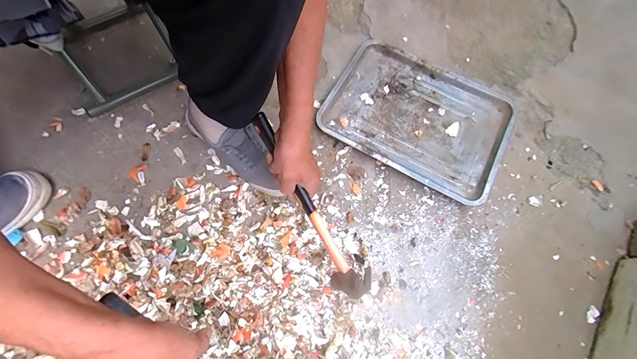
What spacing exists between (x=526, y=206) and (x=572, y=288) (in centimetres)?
18.1

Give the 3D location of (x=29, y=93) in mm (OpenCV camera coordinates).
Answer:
(-608, -181, 607)

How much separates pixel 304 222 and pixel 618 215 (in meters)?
0.736

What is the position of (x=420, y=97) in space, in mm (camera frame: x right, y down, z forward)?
(248, -198, 699)

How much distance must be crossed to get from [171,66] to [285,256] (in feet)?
1.638

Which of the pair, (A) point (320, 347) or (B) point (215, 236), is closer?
(A) point (320, 347)

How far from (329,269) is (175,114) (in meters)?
0.457

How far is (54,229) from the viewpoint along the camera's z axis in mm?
528

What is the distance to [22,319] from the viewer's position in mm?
240

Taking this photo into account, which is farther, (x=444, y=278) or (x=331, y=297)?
(x=444, y=278)

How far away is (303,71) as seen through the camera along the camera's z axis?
381mm

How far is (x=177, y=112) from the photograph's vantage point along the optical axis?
0.623 m

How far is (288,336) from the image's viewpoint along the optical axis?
1.579 feet

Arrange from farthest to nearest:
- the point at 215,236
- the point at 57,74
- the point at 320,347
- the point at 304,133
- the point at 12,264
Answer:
the point at 57,74
the point at 215,236
the point at 320,347
the point at 304,133
the point at 12,264

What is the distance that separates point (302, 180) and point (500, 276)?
45.9 centimetres

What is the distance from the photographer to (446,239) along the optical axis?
1.943 ft

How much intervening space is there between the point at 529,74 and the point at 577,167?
0.291 meters

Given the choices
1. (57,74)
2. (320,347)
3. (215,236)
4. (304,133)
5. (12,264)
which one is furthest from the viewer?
(57,74)

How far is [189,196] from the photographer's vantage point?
566 millimetres

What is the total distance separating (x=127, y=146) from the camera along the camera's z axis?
59.3cm

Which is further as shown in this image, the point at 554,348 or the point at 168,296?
the point at 554,348

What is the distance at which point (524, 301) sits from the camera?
0.566 meters

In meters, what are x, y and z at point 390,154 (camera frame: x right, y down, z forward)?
(0.157, -0.054, 0.629)
